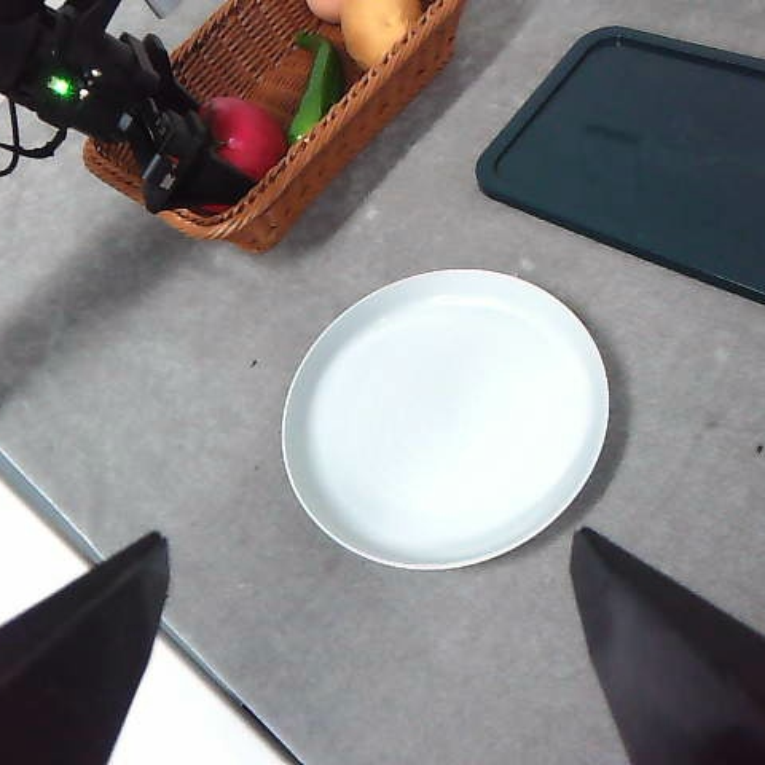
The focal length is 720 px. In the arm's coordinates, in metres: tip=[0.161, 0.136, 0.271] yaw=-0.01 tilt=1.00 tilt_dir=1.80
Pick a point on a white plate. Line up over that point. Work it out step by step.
White plate: at (445, 415)
Where the gripper would land: (560, 744)
Offset right in the image ≈ -0.039 m
Offset up in the image ≈ 0.167 m
Image right, in the arm's axes = (cos(yaw), sin(yaw)) = (cos(-0.01), sin(-0.01)) = (1.000, -0.010)
Image up, in the arm's axes = (-sin(yaw), cos(yaw)) = (0.010, 1.000)
Move = offset right * image right + offset up * image up = -0.039 * (1.000, -0.010) + 0.167 * (0.010, 1.000) = (-0.037, 0.167) m
Target = tip + move = (0.161, 0.136) + (-0.037, 0.167) = (0.124, 0.303) m
Distance to move = sqrt((-0.037)^2 + 0.167^2) = 0.171 m
Lined up before moving (within 0.02 m)? 0.171 >= 0.02, so no
